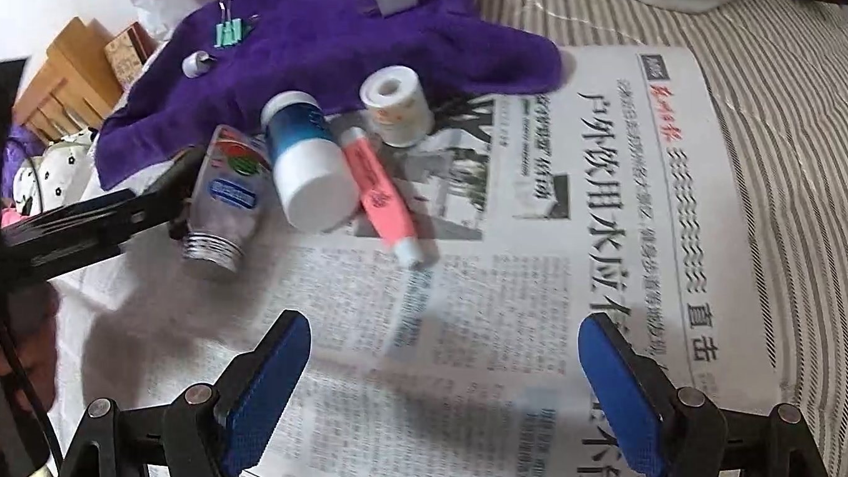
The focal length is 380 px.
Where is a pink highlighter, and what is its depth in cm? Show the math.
Location: (381, 194)
Edges: (362, 209), (397, 189)
Apparent size = √((397 - 362)² + (209 - 189)²) = 40 px
Actual size ≈ 1.8 cm
Distance = focal length · actual size / apparent size = 380 · 1.8 / 40 = 17.1 cm
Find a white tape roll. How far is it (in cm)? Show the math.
Location: (397, 104)
Edges: (370, 118), (425, 95)
Apparent size = √((425 - 370)² + (118 - 95)²) = 60 px
Actual size ≈ 2.8 cm
Distance = focal length · actual size / apparent size = 380 · 2.8 / 60 = 17.7 cm
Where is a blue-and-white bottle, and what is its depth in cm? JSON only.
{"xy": [306, 163], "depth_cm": 15.6}
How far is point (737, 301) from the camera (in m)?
0.114
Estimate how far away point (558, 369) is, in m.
0.118
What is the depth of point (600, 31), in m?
0.210
